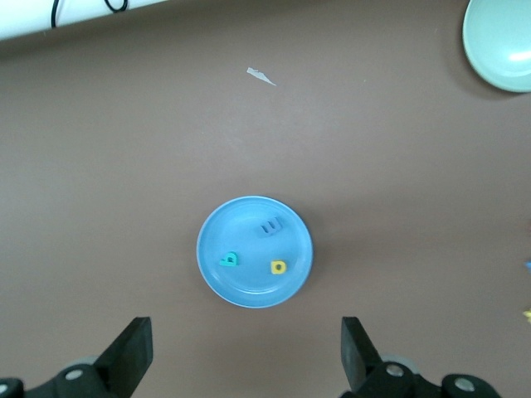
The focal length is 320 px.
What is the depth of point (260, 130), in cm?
55.1
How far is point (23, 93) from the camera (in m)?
0.558
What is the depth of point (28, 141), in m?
0.568
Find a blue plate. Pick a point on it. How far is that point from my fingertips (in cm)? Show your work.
Where the fingertips would meet: pixel (247, 324), depth: about 16.4 cm
Blue plate: pixel (255, 252), depth: about 57.1 cm
Ahead = object depth - fingertip depth = 57.1 - 16.4 = 40.7 cm
Right of the fingertips: about -1.3 cm
Down from the fingertips: about 2.6 cm
Straight-line distance = sqrt(ahead^2 + right^2 + down^2) = sqrt(40.7^2 + (-1.3)^2 + 2.6^2) = 40.8 cm
